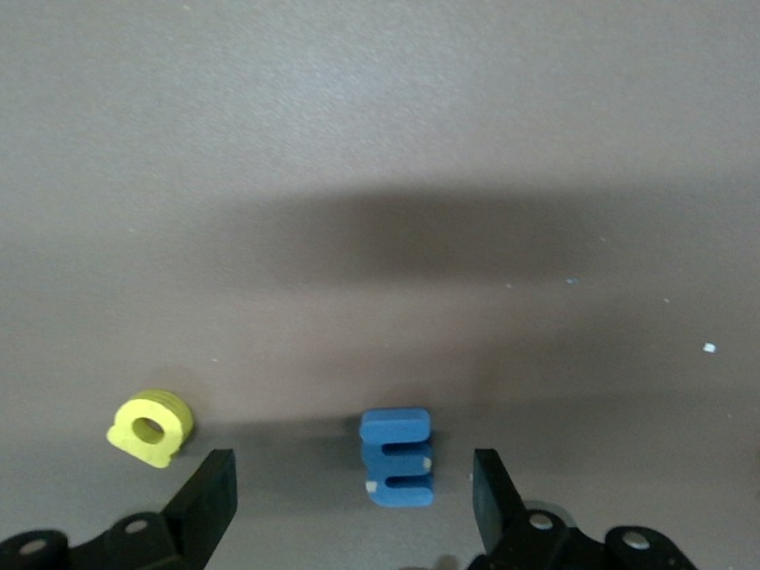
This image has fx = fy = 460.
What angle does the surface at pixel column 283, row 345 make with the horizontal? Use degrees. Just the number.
0
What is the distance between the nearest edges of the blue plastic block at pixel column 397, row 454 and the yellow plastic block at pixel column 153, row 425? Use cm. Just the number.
6.0
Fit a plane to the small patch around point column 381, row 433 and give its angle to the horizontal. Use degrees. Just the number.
5
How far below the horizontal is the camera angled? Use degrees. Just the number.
74
